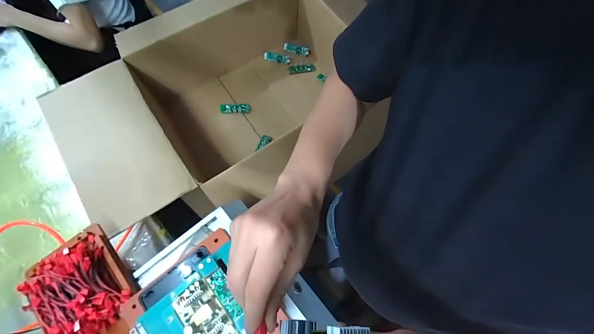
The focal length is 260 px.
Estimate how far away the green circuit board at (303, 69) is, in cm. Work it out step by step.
Endpoints: (288, 70), (315, 66)
True span ≈ 10.7 cm
Span in pixels = √((315 - 288)² + (70 - 66)²) = 27 px
Distance from the camera = focal length · true span / span in pixels = 260 · 10.7 / 27 = 103.0 cm
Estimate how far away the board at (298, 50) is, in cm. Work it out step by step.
Endpoints: (283, 46), (310, 52)
True span ≈ 10.8 cm
Span in pixels = √((310 - 283)² + (52 - 46)²) = 28 px
Distance from the camera = focal length · true span / span in pixels = 260 · 10.8 / 28 = 100.3 cm
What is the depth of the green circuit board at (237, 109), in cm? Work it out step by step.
Endpoints: (220, 109), (251, 108)
True span ≈ 11.1 cm
Span in pixels = √((251 - 220)² + (109 - 108)²) = 31 px
Distance from the camera = focal length · true span / span in pixels = 260 · 11.1 / 31 = 93.1 cm
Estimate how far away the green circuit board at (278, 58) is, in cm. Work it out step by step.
Endpoints: (263, 55), (290, 60)
True span ≈ 10.8 cm
Span in pixels = √((290 - 263)² + (60 - 55)²) = 27 px
Distance from the camera = focal length · true span / span in pixels = 260 · 10.8 / 27 = 104.0 cm
